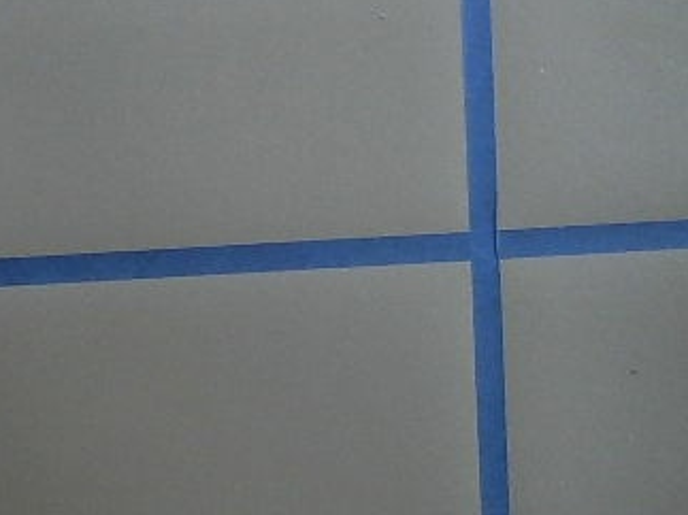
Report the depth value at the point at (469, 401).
13.6 inches
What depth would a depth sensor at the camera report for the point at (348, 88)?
13.5 inches
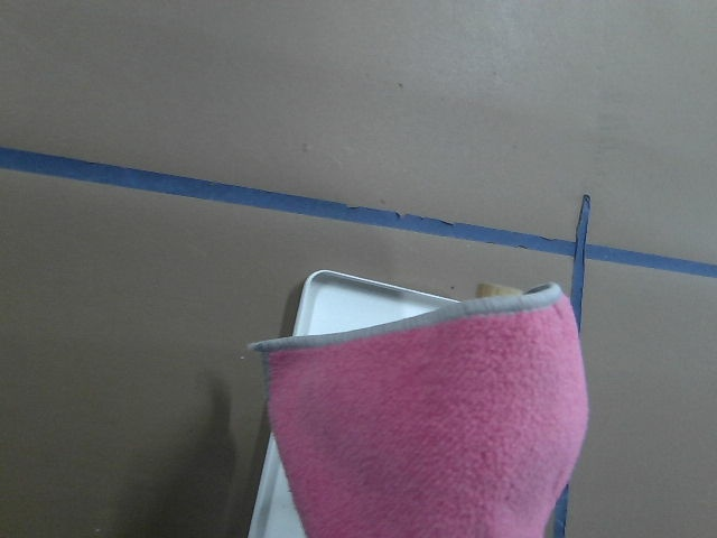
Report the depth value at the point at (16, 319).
9.7 inches
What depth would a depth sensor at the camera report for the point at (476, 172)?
13.0 inches
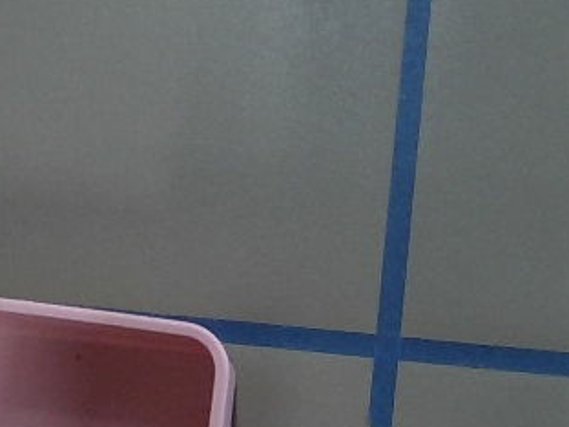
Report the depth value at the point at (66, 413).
14.1 inches
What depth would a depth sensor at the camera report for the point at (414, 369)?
14.0 inches
